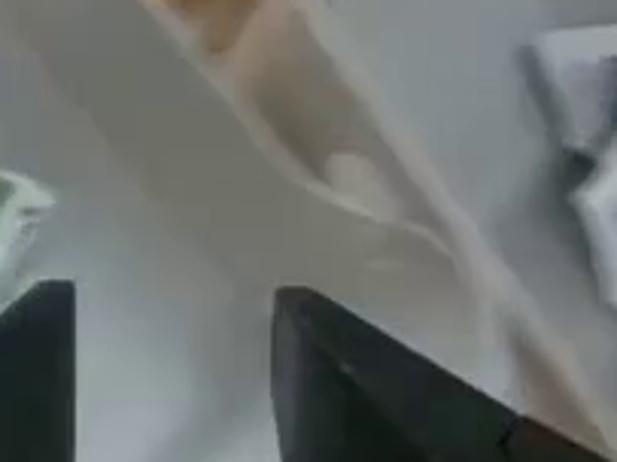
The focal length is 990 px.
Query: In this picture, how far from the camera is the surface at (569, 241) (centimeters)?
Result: 27.6 centimeters.
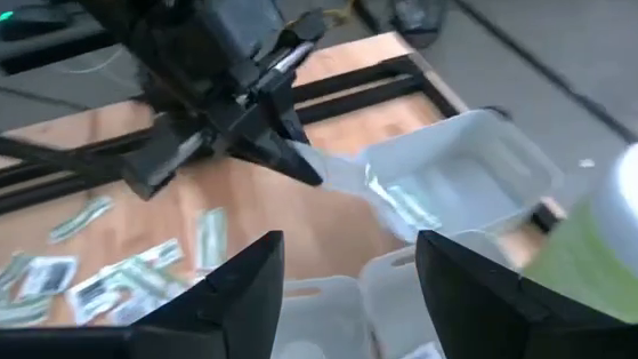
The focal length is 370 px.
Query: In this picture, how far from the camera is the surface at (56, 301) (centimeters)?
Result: 42.2 centimeters.
